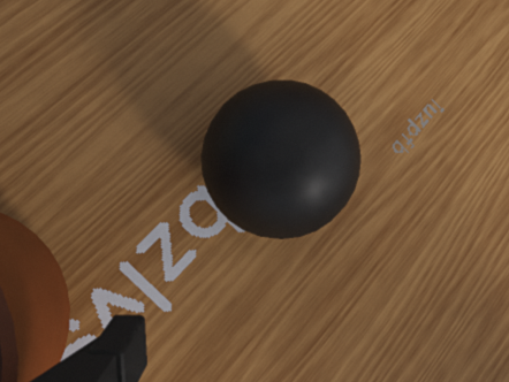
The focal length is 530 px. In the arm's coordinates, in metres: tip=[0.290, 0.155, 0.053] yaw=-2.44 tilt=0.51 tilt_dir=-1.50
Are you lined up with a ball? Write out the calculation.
Ball: at (281, 159)
Going straight down, the gripper lands at: (275, 299)
Gap right in the picture ≈ -0.013 m
Gap up in the picture ≈ 0.049 m
Picture right, in the arm's axes = (cos(yaw), sin(yaw)) = (cos(-2.44), sin(-2.44)) = (-0.764, -0.645)
Picture up, in the arm's axes = (-sin(yaw), cos(yaw)) = (0.645, -0.764)
Move = gap right × picture right + gap up × picture up = -0.013 × (-0.764, -0.645) + 0.049 × (0.645, -0.764) = (0.042, -0.029) m
New position = tip + move = (0.290, 0.155) + (0.042, -0.029) = (0.332, 0.126) m
Length of the move = √(0.042² + (-0.029)²) = 0.051 m
Lined up (within 0.02 m)? 0.051 ≥ 0.02, so no
